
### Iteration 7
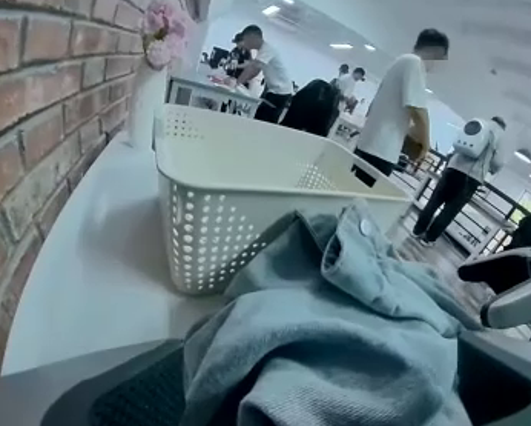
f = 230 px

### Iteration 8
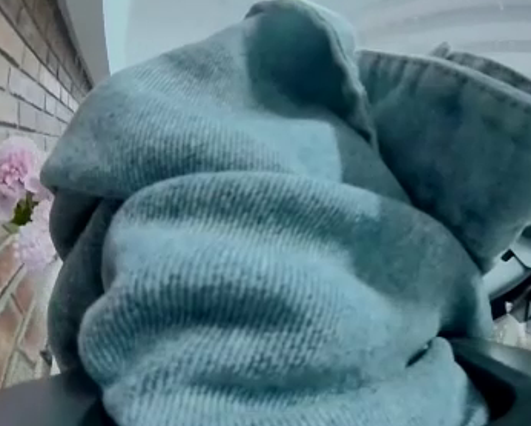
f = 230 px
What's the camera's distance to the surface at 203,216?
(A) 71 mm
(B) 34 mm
(A) 71 mm

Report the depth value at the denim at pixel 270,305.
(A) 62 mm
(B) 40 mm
(A) 62 mm

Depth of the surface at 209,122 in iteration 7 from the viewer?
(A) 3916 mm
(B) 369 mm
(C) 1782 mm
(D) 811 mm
(B) 369 mm

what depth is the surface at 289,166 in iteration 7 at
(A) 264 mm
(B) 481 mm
(B) 481 mm

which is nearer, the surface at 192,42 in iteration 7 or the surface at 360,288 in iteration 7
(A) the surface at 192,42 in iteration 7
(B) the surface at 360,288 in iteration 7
(B) the surface at 360,288 in iteration 7

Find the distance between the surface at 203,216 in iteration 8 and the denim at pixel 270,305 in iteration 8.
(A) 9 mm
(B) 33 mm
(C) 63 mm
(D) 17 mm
(B) 33 mm

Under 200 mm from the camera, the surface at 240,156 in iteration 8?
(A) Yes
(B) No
(A) Yes

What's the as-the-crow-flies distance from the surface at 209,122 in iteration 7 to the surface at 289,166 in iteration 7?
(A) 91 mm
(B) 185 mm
(B) 185 mm

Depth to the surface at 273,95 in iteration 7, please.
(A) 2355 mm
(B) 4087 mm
(A) 2355 mm

